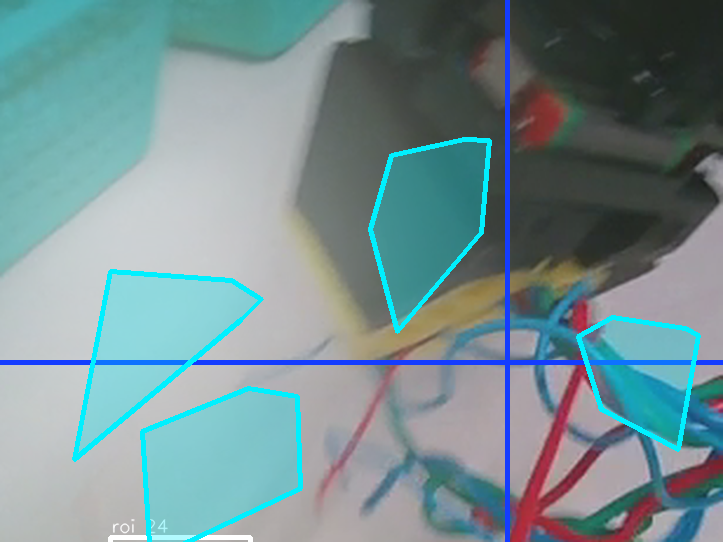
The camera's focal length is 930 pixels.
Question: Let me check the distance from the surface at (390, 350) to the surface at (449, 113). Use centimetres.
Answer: 6.2

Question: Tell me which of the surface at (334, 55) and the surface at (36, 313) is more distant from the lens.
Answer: surface at (36, 313)

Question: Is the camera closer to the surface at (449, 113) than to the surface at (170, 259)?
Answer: Yes.

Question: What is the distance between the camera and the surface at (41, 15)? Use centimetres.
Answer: 30.3

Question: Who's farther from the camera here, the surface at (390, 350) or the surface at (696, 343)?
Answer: surface at (696, 343)

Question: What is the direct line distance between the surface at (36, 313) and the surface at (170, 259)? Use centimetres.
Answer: 5.5

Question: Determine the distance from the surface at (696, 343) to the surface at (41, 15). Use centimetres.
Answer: 24.8

